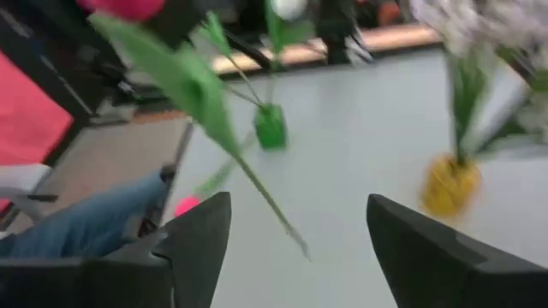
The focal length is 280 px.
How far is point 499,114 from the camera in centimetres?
50.9

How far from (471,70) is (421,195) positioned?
0.212 meters

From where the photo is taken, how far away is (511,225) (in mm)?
376

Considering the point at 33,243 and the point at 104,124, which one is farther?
the point at 104,124

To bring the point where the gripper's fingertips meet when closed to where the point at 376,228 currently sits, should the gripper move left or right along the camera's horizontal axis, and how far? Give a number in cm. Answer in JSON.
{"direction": "right", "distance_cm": 2.5}

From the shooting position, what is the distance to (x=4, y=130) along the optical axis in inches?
68.48

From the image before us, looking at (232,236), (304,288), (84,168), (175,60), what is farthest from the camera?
(84,168)

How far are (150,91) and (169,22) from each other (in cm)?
74.2

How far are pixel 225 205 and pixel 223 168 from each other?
46.4 cm

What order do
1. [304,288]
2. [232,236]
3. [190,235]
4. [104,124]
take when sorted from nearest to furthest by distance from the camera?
[190,235] < [304,288] < [232,236] < [104,124]

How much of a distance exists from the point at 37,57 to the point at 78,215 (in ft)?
6.394

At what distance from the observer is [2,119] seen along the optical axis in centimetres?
173.6

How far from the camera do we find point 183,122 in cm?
212.9

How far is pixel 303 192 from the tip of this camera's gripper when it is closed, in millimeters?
373

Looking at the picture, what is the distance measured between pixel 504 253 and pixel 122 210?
86.6cm

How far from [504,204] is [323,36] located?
0.467 m

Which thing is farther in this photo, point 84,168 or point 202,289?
point 84,168

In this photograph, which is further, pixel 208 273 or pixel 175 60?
pixel 175 60

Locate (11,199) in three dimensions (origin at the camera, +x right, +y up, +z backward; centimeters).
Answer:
(-74.8, -12.4, -78.1)

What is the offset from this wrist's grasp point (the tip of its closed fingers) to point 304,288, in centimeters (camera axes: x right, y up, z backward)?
(2.8, -16.1, -26.4)

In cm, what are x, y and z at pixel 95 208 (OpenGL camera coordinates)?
(-49.9, -14.5, -76.3)

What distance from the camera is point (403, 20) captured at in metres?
1.746

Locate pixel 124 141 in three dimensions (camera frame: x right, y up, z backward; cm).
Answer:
(-115.8, 10.9, -211.9)

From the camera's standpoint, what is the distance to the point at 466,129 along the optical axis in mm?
320

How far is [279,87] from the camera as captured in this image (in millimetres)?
694

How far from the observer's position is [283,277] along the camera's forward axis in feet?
1.273

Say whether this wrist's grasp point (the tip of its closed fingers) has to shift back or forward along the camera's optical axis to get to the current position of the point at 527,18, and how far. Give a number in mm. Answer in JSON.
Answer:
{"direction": "forward", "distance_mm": 125}
